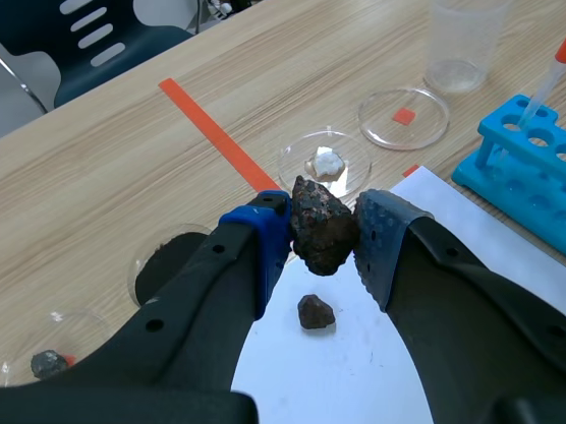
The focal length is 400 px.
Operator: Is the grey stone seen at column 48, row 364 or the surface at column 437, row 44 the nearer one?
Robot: I'd say the grey stone seen at column 48, row 364.
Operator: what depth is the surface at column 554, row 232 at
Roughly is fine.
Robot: The depth is 31 cm.
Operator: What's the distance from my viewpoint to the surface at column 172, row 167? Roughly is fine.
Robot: The camera is 43 cm from the surface at column 172, row 167.
